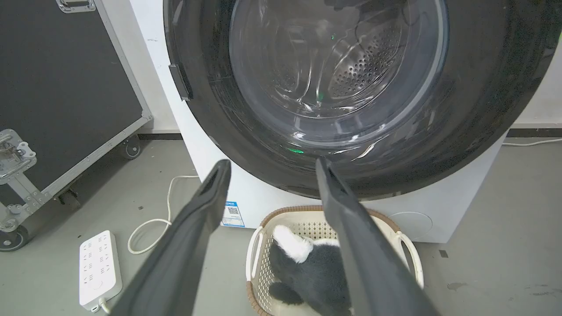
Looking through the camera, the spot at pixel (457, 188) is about 40.8 cm away.
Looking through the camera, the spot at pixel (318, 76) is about 37.4 cm away.
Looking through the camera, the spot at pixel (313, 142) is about 41.4 cm away.
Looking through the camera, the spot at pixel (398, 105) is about 35.1 cm away.
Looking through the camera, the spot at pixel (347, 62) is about 35.2 cm away.
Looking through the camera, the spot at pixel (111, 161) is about 114.6 cm away.
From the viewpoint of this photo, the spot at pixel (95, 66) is 86.1 cm away.
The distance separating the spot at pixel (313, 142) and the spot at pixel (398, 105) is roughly 15.6 cm.
